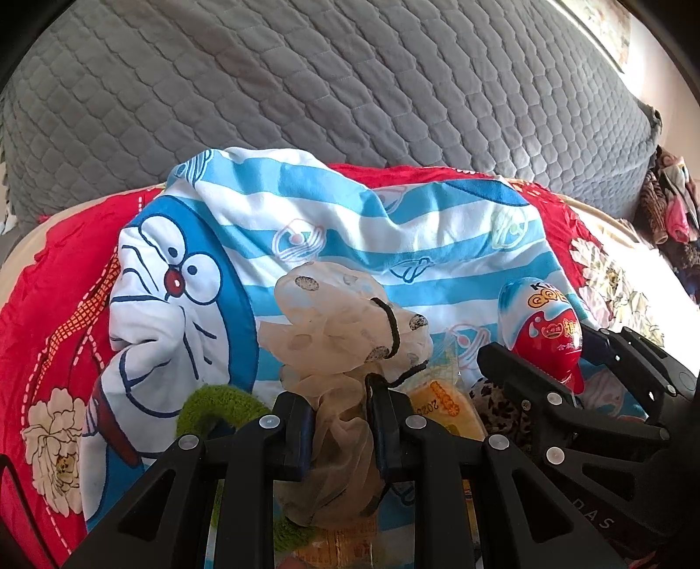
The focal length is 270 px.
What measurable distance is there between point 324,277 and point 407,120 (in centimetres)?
37.7

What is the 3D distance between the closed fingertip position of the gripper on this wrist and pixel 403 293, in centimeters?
8.2

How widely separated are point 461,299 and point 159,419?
0.697 feet

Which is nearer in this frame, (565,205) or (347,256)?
(347,256)

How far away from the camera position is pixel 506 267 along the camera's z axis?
187 millimetres

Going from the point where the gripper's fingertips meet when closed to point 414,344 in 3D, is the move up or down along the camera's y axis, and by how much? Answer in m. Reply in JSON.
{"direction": "up", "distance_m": 0.018}

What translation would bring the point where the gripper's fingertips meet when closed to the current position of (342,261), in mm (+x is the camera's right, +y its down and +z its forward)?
(-2, -61, 49)

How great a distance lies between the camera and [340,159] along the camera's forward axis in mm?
371

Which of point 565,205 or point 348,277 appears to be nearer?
point 348,277

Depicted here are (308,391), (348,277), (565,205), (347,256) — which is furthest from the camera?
(565,205)

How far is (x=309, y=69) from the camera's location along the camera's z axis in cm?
26.7

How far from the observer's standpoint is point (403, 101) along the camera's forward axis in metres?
0.324

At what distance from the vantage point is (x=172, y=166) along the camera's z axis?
30.6 cm

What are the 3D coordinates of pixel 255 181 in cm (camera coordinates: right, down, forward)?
(-5.2, -6.7, 13.7)

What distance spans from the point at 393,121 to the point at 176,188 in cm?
34.6

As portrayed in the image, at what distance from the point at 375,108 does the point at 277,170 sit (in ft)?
0.949

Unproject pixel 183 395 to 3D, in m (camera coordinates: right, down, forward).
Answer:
(-0.091, 0.053, 0.125)

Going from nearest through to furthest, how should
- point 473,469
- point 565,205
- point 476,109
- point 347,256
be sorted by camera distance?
1. point 473,469
2. point 347,256
3. point 565,205
4. point 476,109

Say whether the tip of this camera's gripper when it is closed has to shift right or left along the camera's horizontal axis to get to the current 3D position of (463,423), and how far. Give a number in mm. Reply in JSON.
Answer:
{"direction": "right", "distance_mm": 48}

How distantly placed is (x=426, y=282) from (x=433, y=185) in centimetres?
7.2

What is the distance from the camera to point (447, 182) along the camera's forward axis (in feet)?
0.520

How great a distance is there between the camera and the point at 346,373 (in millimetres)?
93

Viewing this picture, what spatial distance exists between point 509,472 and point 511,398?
0.052 m

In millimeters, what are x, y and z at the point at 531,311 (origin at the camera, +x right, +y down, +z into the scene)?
(90, 6, 109)

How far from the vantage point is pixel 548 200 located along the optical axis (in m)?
0.314

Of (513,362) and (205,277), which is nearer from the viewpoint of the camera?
(513,362)

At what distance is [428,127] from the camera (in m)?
0.358
